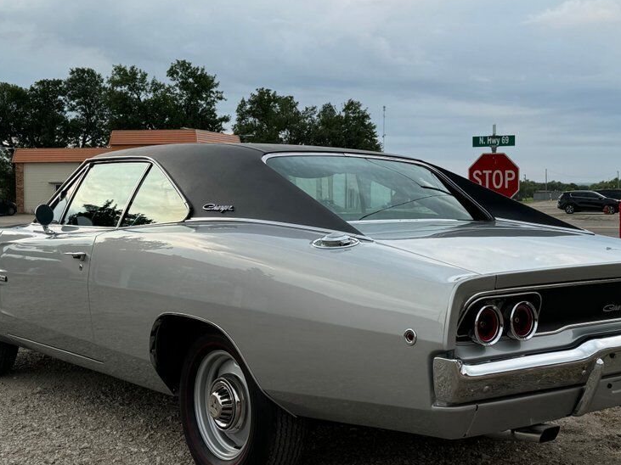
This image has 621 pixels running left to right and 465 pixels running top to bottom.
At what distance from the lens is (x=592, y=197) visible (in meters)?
46.2

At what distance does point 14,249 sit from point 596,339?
3.42 m

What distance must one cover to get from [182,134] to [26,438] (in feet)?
131

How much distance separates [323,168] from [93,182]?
61.3 inches

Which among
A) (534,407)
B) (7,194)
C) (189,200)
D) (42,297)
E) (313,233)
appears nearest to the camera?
(534,407)

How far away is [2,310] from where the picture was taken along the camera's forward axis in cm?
504

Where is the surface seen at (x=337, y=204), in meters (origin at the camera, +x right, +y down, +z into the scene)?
(0.13, -0.13, 3.80)

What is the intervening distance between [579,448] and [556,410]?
1.46 m

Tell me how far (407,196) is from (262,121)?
69120mm

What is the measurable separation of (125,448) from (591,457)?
7.51 feet

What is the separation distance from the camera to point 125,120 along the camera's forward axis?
7186 centimetres

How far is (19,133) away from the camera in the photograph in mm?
76448

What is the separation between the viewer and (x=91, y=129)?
7757 centimetres

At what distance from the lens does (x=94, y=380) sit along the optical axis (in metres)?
5.51

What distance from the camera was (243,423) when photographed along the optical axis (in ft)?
11.4

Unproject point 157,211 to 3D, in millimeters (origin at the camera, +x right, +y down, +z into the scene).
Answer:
(-746, -102, 4104)

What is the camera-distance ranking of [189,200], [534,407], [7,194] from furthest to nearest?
[7,194] → [189,200] → [534,407]

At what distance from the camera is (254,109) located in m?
72.8

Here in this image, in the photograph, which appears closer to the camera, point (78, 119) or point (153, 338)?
point (153, 338)

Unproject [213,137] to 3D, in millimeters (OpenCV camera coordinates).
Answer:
(-5039, -4951, 43610)

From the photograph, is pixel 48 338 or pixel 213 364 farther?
pixel 48 338

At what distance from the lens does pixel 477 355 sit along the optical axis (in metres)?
2.66

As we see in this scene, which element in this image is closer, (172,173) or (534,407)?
(534,407)
